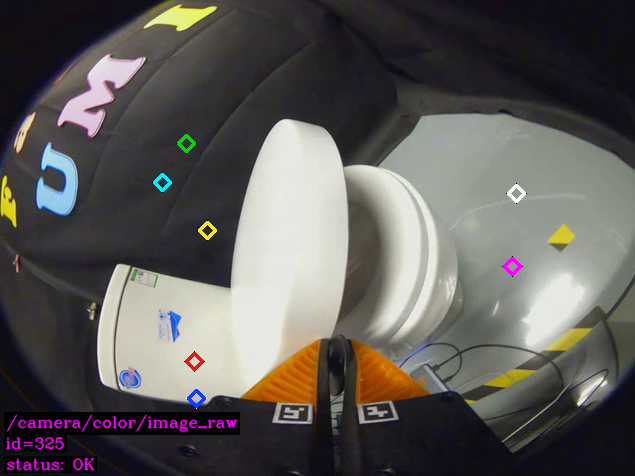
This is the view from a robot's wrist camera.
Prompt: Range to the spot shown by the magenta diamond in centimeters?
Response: 41.9 cm.

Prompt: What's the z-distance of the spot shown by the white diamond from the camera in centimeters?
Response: 46.3 cm.

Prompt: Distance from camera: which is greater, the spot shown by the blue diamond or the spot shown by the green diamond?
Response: The spot shown by the green diamond.

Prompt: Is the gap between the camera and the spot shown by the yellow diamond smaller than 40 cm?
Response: No.

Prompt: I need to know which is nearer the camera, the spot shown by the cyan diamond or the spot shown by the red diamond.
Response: The spot shown by the red diamond.

